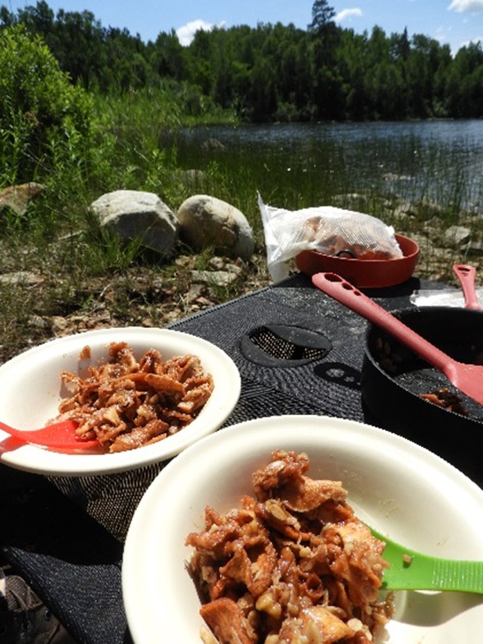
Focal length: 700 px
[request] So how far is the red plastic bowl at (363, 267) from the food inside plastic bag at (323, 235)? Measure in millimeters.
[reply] approx. 95 millimeters
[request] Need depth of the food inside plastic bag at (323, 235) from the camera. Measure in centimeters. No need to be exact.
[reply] approx. 107 centimeters
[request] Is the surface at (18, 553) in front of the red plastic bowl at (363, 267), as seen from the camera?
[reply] yes
